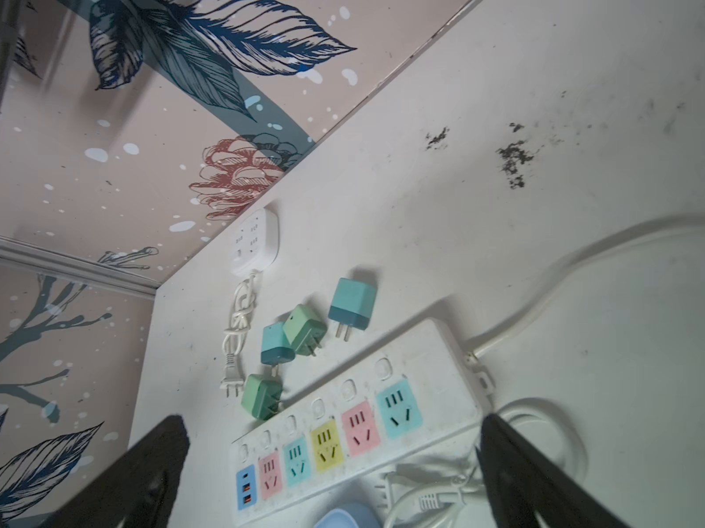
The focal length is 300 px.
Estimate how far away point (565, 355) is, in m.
0.208
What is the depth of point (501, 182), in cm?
27.4
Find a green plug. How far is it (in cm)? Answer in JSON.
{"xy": [306, 328], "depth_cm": 34.6}
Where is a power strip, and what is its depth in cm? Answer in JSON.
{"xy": [409, 398], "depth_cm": 23.9}
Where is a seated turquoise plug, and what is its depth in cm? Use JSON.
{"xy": [353, 303], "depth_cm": 31.2}
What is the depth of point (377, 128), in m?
0.412
